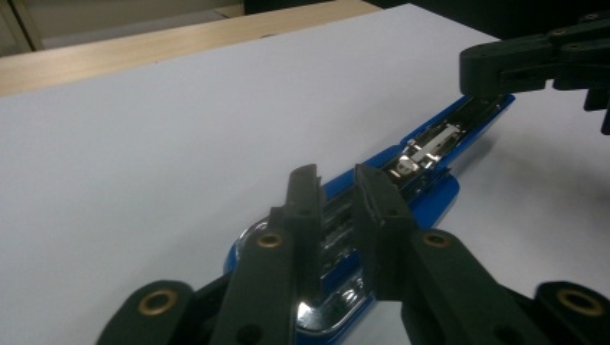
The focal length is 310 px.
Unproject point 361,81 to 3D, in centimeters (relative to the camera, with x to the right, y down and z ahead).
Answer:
(4.9, -8.0, 27.1)

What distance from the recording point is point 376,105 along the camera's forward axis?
247 millimetres

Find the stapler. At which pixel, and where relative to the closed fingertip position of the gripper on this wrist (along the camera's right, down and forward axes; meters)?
[338, 302], offset (0.003, 0.040, 0.001)

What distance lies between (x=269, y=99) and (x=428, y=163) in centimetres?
12.4

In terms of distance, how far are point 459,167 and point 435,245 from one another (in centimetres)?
16.0

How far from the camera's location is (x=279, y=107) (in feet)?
0.738

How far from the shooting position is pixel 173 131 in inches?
7.49

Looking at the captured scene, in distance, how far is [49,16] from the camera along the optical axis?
40.43 inches

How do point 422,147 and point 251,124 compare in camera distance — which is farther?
point 251,124

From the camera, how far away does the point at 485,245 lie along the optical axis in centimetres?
16.4

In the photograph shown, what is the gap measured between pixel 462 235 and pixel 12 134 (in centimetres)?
25.0

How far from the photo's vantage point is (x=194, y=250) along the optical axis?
138 mm

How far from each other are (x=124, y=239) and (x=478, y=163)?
0.706 ft

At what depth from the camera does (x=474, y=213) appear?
0.586ft

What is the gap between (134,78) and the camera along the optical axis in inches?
8.79

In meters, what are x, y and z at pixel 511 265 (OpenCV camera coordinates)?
(0.104, 0.047, 0.157)

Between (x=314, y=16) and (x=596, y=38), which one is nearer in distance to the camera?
(x=596, y=38)

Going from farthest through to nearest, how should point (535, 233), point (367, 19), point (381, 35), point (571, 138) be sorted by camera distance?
point (367, 19) → point (381, 35) → point (571, 138) → point (535, 233)
